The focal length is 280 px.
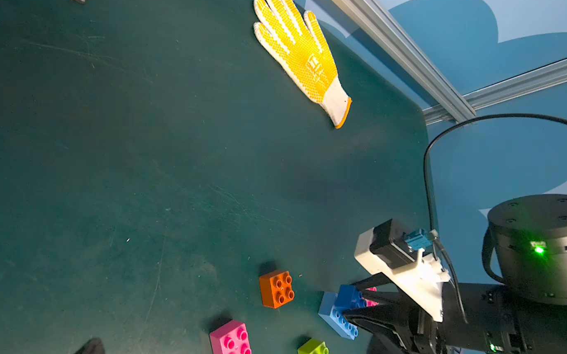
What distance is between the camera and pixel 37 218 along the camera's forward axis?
6.71 inches

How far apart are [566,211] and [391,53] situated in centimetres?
38.1

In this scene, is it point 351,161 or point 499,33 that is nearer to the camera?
point 351,161

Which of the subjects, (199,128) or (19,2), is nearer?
(19,2)

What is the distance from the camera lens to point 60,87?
0.632 feet

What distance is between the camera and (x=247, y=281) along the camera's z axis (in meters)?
0.30

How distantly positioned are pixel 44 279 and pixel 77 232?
3.5 cm

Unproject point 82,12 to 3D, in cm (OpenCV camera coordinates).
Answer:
(-17.4, -13.3, 21.3)

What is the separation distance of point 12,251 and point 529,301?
1.286 ft

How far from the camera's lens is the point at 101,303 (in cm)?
19.3

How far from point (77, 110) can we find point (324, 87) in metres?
0.35

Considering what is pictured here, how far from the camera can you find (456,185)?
756mm

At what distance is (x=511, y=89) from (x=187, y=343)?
820mm

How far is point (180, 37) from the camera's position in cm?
28.3

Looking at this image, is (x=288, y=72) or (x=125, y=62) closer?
(x=125, y=62)

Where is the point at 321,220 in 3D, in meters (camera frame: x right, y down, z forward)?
(0.051, 0.058, 0.410)

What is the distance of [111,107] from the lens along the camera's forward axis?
0.22 metres

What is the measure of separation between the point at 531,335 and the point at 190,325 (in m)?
0.28

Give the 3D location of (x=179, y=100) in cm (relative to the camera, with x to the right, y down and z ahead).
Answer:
(-10.7, -7.3, 26.9)

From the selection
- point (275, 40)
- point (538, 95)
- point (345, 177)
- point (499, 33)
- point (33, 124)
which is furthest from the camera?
point (538, 95)

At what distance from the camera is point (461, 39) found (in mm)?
589

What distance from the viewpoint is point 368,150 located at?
0.54 metres

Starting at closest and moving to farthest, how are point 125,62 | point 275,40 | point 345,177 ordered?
1. point 125,62
2. point 275,40
3. point 345,177
